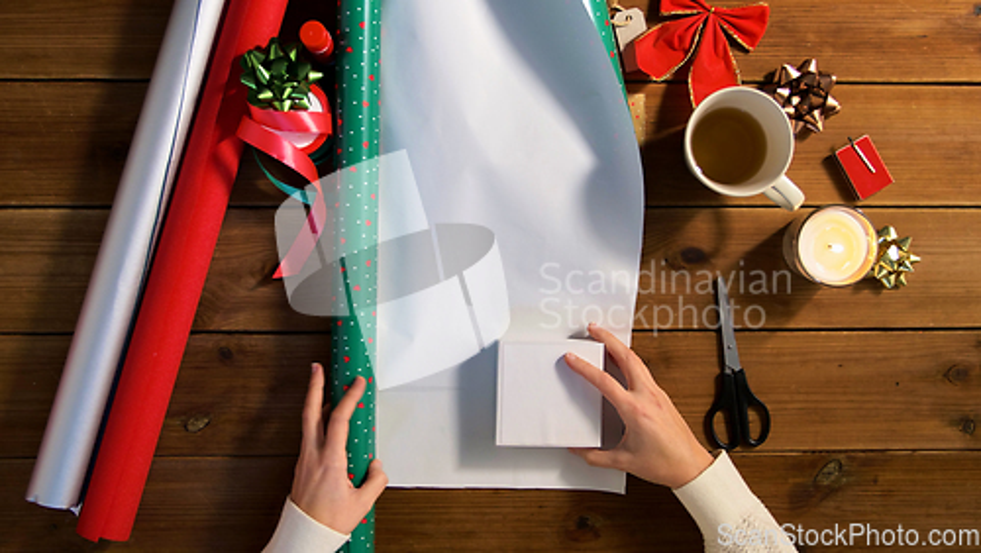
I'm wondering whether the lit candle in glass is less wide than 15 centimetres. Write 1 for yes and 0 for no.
1
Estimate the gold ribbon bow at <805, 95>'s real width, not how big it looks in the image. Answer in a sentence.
The real width of the gold ribbon bow at <805, 95> is roughly 6.7 centimetres.
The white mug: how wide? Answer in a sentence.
The white mug measures 8.9 centimetres across.
